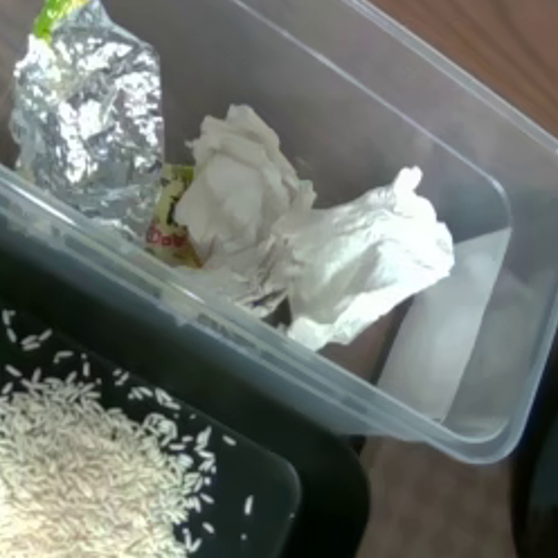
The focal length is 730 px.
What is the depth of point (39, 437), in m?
0.282
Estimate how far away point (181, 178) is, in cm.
31.9
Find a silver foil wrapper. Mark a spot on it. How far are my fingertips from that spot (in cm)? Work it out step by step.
Where the fingertips would meet: pixel (184, 539), depth ≈ 9.5 cm
Silver foil wrapper: pixel (88, 68), depth ≈ 28.5 cm
Forward = object depth - fingertip depth = 28.5 - 9.5 = 19.0 cm
Right of the fingertips ≈ -3.9 cm
Down from the fingertips ≈ -11.6 cm
Distance = √(forward² + right² + down²) = √(19.0² + (-3.9)² + (-11.6)²) = 22.6 cm
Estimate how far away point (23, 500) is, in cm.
27.5
